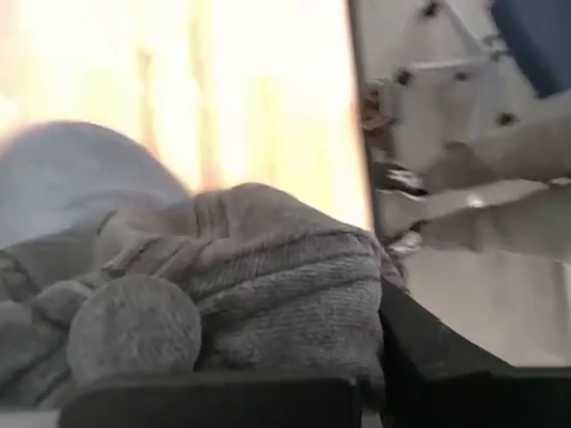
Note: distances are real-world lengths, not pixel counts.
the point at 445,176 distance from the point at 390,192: 27.0 cm
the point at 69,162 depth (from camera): 30.7 cm
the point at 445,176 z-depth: 126.7 cm
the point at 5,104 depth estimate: 32.9 cm
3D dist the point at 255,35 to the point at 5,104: 23.6 cm
